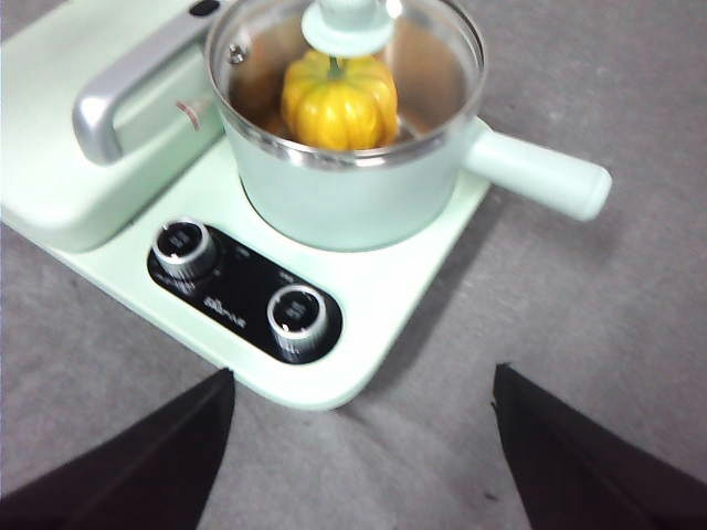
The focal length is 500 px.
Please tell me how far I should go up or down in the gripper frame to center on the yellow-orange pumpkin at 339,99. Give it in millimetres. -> 54 mm up
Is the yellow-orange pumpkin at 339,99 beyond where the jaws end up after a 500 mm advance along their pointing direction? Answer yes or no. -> no
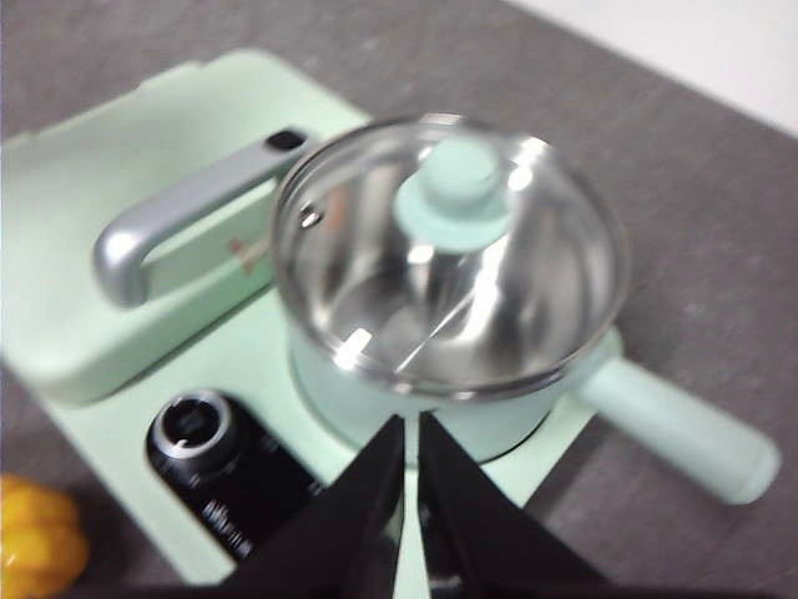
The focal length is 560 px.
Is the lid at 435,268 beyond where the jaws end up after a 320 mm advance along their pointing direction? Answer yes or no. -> no
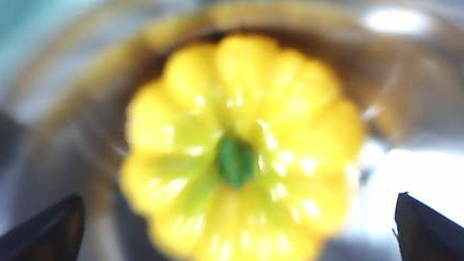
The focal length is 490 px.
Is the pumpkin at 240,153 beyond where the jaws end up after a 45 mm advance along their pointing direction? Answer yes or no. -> no
